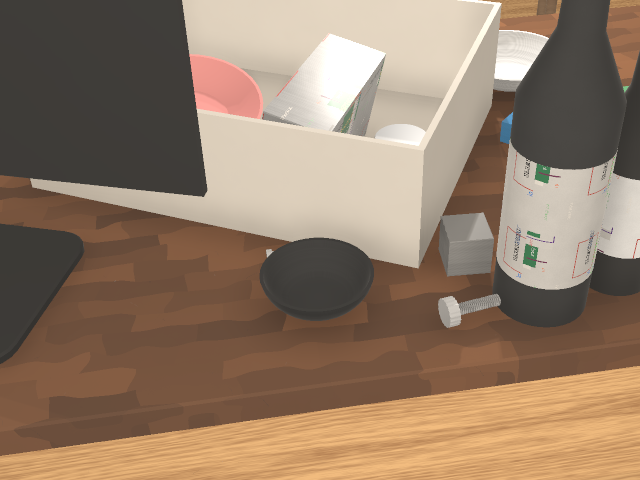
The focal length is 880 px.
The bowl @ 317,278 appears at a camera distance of 753 millimetres.
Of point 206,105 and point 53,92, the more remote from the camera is point 206,105.
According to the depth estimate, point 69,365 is 687 millimetres from the camera.
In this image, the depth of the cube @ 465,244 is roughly 736 millimetres.
